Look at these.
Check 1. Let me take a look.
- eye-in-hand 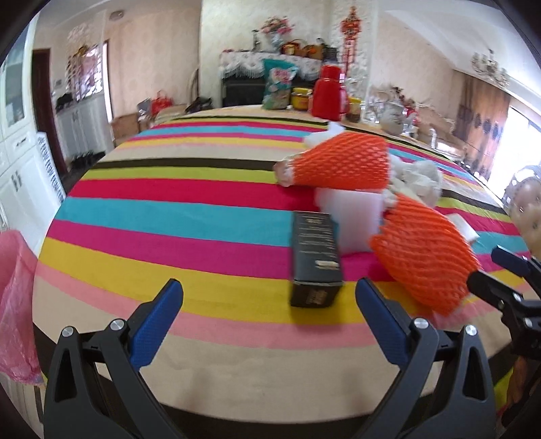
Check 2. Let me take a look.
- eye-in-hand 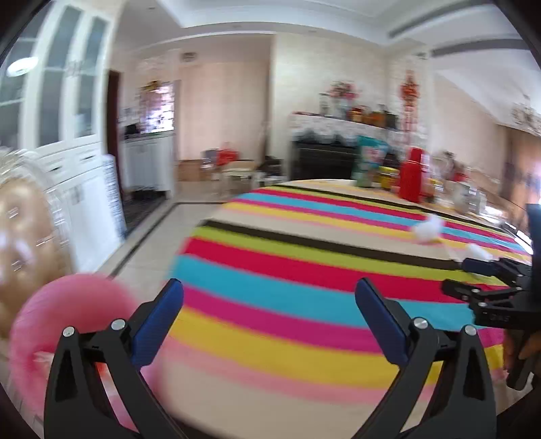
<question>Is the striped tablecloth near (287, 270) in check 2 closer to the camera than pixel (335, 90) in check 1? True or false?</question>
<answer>True</answer>
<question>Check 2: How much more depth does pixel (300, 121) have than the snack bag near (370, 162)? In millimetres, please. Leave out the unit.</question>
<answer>1431</answer>
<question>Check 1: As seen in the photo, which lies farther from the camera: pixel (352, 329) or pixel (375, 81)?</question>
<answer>pixel (375, 81)</answer>
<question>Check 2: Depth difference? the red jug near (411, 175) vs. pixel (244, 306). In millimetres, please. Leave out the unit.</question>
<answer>469</answer>
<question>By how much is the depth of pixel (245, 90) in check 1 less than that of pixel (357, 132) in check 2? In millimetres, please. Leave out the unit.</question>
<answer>330</answer>
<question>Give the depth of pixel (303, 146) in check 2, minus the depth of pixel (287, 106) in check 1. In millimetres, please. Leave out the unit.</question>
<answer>1467</answer>
